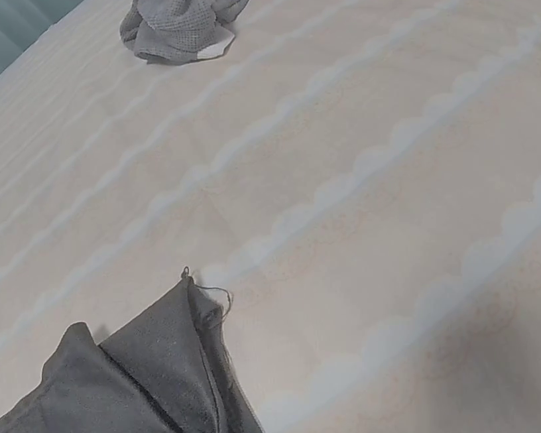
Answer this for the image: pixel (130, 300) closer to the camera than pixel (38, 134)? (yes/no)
yes

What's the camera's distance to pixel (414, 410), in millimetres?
124

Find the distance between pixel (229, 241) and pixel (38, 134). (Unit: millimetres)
369

